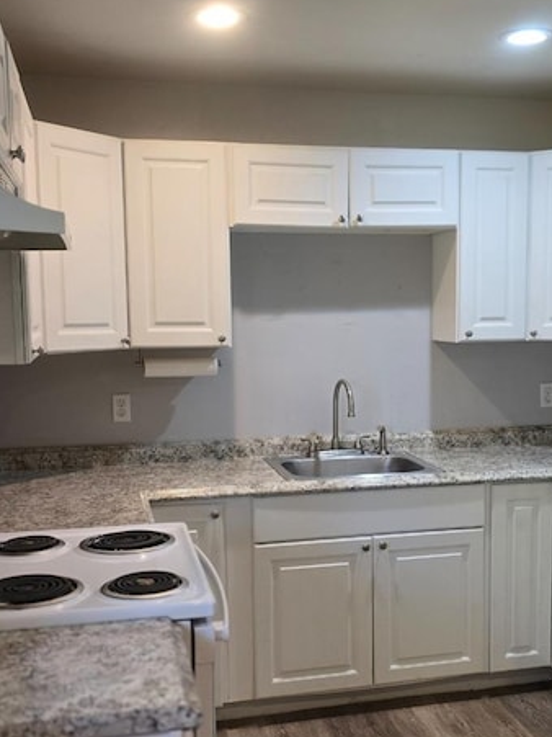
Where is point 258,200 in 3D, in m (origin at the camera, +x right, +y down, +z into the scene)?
(-0.06, -0.62, 3.32)

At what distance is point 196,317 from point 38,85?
1052 millimetres

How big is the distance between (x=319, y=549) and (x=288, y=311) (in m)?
1.05

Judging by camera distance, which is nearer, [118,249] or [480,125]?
[118,249]

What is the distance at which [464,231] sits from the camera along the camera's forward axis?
3.49 metres

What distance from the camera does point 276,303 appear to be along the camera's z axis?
3.66 m

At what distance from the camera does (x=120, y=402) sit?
3534 millimetres

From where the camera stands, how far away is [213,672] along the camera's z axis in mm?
1789

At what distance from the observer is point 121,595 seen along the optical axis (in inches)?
71.3

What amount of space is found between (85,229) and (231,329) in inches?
25.7

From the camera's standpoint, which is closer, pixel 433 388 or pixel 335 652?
pixel 335 652

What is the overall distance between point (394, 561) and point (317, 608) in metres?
0.33

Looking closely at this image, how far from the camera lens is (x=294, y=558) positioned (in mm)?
3117

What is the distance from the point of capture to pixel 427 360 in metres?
3.80

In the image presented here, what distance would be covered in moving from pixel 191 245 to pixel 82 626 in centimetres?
183

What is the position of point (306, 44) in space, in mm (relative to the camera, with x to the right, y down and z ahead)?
(106, -1069, 3001)

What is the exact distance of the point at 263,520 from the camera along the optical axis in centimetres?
309

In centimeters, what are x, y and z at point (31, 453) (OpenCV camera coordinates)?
(-94, 33, 344)

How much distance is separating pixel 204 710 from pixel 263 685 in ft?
4.63

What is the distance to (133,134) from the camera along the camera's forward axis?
3.49m
